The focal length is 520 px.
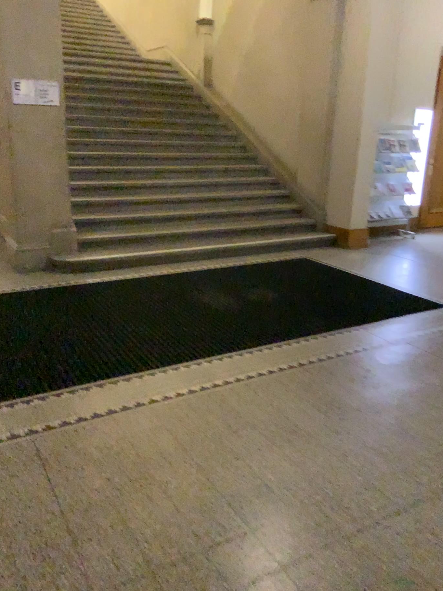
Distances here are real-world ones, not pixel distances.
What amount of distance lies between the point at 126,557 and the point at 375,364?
2088mm

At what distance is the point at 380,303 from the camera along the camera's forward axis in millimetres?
4486

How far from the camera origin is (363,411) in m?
2.80

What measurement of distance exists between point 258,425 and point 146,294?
2243 millimetres

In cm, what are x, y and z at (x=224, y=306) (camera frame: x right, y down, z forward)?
(3, 9, 434)

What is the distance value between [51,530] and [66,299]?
2676 millimetres

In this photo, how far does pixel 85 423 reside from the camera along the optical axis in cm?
260

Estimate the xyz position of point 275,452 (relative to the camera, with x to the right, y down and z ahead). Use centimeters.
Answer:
(25, 73, 242)

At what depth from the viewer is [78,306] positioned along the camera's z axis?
4.20 metres

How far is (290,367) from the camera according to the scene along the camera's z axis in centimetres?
330

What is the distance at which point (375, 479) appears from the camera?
2262 mm

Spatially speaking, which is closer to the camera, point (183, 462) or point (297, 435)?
point (183, 462)

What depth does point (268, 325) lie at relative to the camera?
12.9 ft

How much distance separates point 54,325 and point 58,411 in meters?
1.20

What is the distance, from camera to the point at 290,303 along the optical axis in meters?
4.42

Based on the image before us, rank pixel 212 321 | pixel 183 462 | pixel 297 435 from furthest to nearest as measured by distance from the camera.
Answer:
pixel 212 321 → pixel 297 435 → pixel 183 462

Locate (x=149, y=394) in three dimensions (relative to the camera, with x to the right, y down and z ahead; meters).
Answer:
(-0.41, 0.55, 2.90)

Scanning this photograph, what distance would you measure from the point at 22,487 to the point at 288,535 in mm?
1085

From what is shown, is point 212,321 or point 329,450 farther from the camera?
point 212,321

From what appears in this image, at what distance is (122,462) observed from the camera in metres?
2.31

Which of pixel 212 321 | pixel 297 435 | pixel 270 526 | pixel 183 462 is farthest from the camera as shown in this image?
pixel 212 321

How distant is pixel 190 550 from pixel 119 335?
6.62ft
